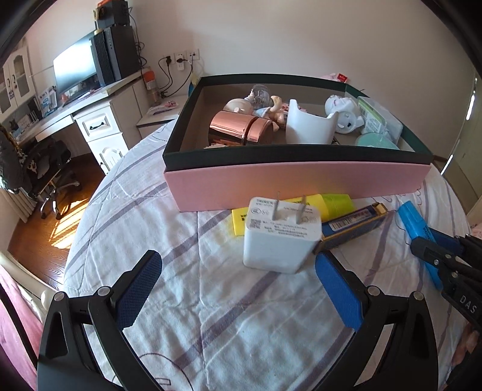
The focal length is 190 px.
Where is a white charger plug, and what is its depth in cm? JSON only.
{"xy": [282, 234], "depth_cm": 8.6}
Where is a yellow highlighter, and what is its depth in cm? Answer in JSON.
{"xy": [332, 207], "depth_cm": 13.5}
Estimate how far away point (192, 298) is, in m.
0.105
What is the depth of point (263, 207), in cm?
9.6
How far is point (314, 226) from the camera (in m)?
0.088
